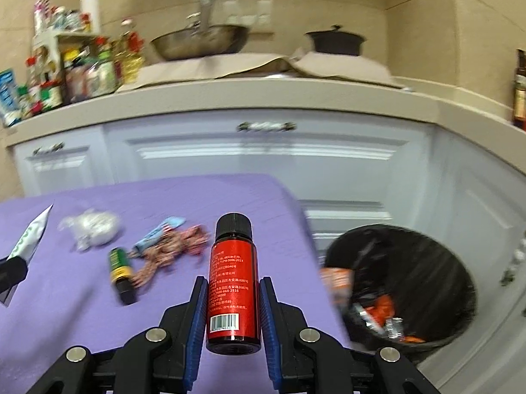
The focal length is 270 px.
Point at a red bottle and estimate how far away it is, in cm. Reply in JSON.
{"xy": [233, 287], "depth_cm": 11.0}
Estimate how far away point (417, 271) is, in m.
0.411
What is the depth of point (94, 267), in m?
0.279
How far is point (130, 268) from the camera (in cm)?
25.4
